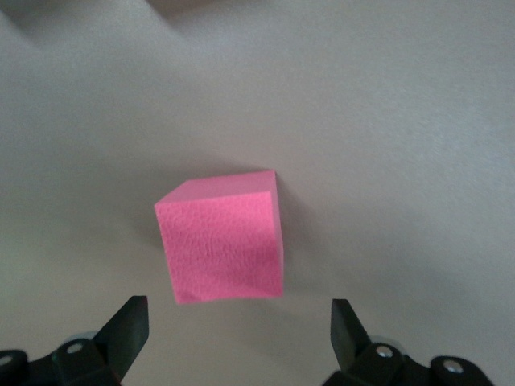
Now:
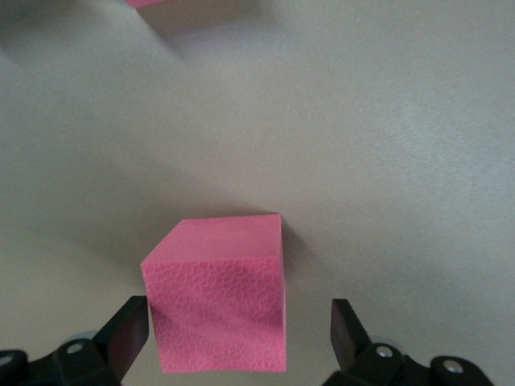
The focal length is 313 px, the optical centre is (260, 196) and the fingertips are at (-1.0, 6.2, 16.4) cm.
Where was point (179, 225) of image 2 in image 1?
[185, 183]
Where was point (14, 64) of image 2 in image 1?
[35, 48]
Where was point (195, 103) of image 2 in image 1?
[194, 73]
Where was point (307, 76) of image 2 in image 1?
[293, 44]
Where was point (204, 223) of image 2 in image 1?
[207, 179]
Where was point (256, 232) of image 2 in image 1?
[253, 182]
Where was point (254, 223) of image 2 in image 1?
[251, 177]
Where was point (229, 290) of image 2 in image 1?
[230, 224]
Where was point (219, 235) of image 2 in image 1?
[220, 186]
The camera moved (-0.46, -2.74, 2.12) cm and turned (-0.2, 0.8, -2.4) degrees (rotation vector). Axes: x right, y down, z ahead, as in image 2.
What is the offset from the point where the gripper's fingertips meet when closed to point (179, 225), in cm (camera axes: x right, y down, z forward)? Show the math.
Same point in image 1: (185, 183)
Lens distortion: small
Without the rotation = (185, 183) rotated by (0.2, -0.8, 2.4) degrees = (181, 179)
Disparity in y = 179 - 225 = -46 px
Pixels from centre = 179 - 196 = -17 px
Depth = (focal length * move down - pixels from centre * move ahead) / disparity = (313 * (-2.74) - (-17) * 2.12) / (-46) = (-857.62 - (-36.04)) / (-46) = -821.58 / (-46) = 17.9 cm
Right of the camera = (x - centre x) * depth / focal length = (179 - 260) * 17.9 / 313 = -4.6 cm
Down from the camera = (y - centre y) * depth / focal length = (225 - 196) * 17.9 / 313 = 1.7 cm
From the fingertips = (right, down, depth) - fingertips = (-4.6, 1.7, 17.9) - (-1.0, 6.2, 16.4) = (-3.6, -4.5, 1.5) cm
If I closed now, would that point be between the fingertips? no
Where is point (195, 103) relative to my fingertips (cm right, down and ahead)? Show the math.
Same point in image 1: (194, 73)
Lens distortion: small
Without the rotation = (194, 73) rotated by (0.2, -0.8, 2.4) degrees = (195, 69)
Disparity in y = 69 - 103 = -34 px
Pixels from centre = 69 - 196 = -127 px
Depth = (focal length * move down - pixels from centre * move ahead) / disparity = (313 * (-2.74) - (-127) * 2.12) / (-34) = (-857.62 - (-269.24)) / (-34) = -588.38 / (-34) = 17.3 cm
Right of the camera = (x - centre x) * depth / focal length = (195 - 260) * 17.3 / 313 = -3.6 cm
Down from the camera = (y - centre y) * depth / focal length = (103 - 196) * 17.3 / 313 = -5.1 cm
From the fingertips = (right, down, depth) - fingertips = (-3.6, -5.1, 17.3) - (-1.0, 6.2, 16.4) = (-2.6, -11.3, 0.9) cm
If I closed now, would that point be between the fingertips? no
